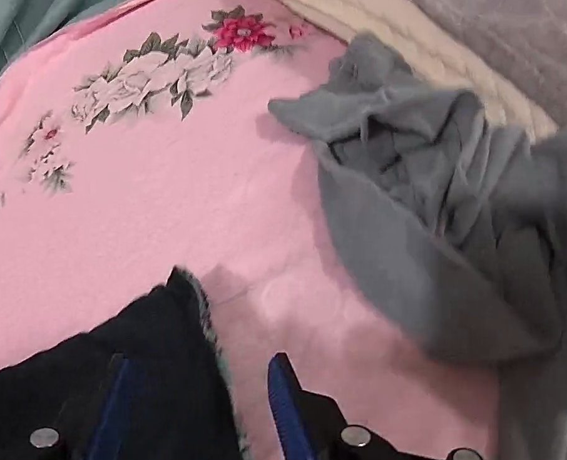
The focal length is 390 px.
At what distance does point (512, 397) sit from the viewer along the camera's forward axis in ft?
0.448

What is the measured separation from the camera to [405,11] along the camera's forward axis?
24.2cm

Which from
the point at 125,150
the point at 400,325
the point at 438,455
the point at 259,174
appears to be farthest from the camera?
the point at 125,150

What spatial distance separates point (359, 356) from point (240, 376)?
6.2 centimetres

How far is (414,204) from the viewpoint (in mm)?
191

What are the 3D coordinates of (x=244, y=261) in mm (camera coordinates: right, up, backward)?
(-24, -19, -235)

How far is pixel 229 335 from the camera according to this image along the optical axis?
8.08 inches

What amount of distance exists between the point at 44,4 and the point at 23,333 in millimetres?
550

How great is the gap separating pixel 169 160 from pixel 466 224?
236mm

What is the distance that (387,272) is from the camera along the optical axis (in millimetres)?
184

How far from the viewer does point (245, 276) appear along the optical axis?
227 mm

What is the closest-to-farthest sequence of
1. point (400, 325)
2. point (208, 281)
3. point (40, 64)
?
point (400, 325) → point (208, 281) → point (40, 64)

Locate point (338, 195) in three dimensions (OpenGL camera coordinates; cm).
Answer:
(3.0, 1.9, -20.7)

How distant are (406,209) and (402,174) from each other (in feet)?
0.071

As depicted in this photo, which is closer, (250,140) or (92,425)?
(92,425)

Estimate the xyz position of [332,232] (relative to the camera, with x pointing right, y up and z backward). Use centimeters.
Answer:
(2.6, -0.1, -20.5)

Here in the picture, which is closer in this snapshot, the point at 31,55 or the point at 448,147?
the point at 448,147

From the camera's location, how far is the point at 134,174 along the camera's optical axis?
31.3cm

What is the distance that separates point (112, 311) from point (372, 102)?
0.220 metres

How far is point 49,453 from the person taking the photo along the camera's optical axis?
0.057 metres

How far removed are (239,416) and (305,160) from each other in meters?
0.178

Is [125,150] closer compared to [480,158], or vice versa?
[480,158]

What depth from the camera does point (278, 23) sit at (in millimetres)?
405
